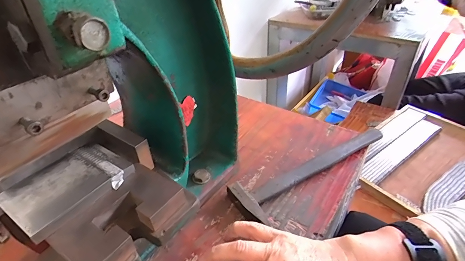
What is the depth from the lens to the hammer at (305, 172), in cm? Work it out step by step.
Edges: (227, 195), (382, 135)
Actual size across the line of sight ~ 24.6 cm
Apparent size = sqrt((382 - 227)**2 + (195 - 135)**2) = 166 px
Focal length ~ 280 px
Distance from the camera = focal length * actual size / apparent size = 280 * 24.6 / 166 = 41.5 cm
